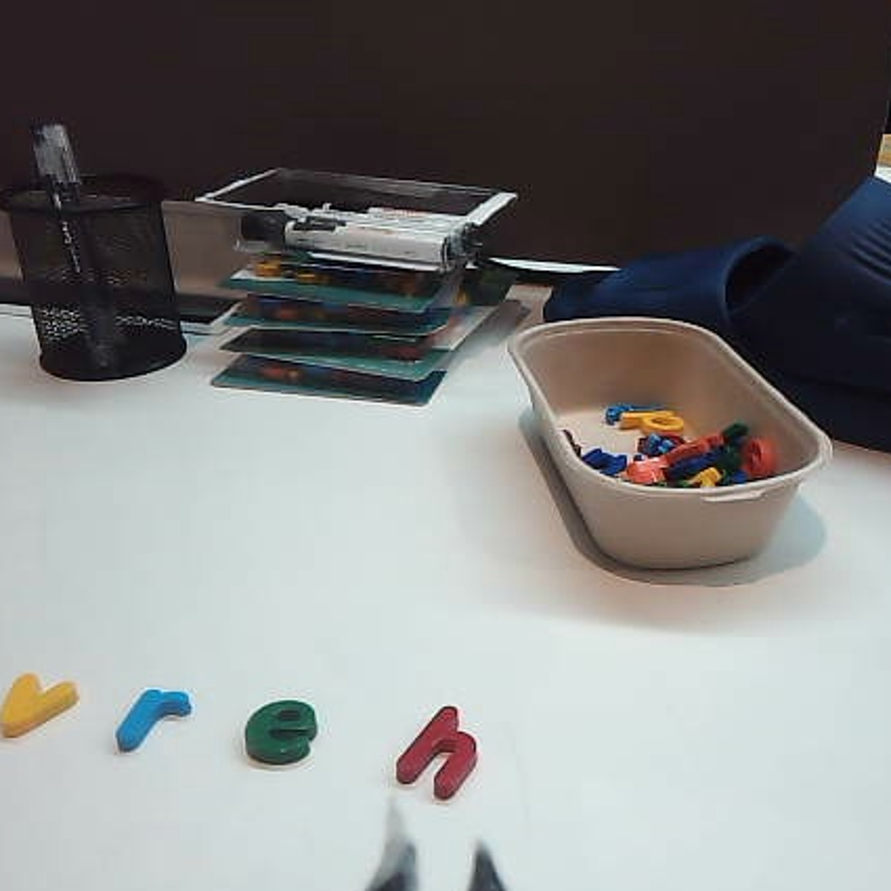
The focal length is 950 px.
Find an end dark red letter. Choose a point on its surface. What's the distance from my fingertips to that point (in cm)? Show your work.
Where the fingertips would meet: pixel (438, 871), depth ~ 9.6 cm
End dark red letter: pixel (439, 751), depth ~ 30.9 cm
Ahead = object depth - fingertip depth = 30.9 - 9.6 = 21.3 cm
Right of the fingertips ~ -2.0 cm
Down from the fingertips ~ 4.4 cm
Distance = sqrt(ahead**2 + right**2 + down**2) = sqrt(21.3**2 + (-2.0)**2 + 4.4**2) = 21.8 cm
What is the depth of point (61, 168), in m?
0.564
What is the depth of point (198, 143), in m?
0.703
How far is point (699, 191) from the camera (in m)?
0.657
